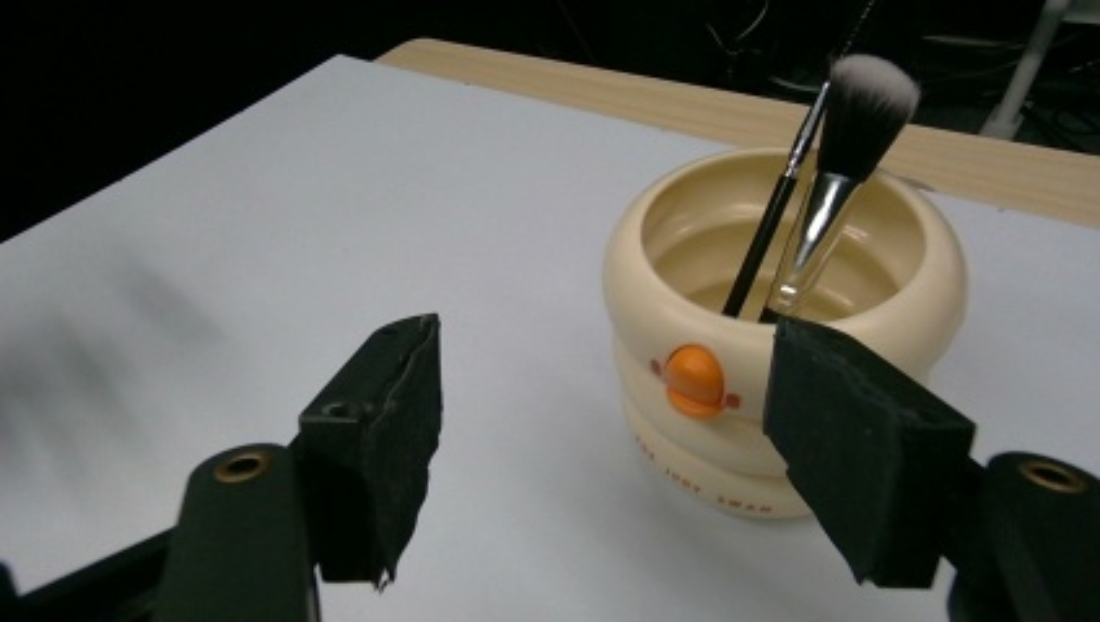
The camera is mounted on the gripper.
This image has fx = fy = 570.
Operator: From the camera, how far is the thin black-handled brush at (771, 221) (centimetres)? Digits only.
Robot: 19.1
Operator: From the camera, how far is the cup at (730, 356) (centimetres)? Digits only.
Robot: 14.3
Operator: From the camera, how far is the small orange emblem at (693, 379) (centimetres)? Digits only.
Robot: 14.6
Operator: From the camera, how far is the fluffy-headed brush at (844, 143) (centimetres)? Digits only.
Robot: 16.6
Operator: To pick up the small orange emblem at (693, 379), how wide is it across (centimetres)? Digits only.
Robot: 1.5
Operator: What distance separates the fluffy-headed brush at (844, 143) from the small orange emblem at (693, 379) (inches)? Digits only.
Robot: 3.4
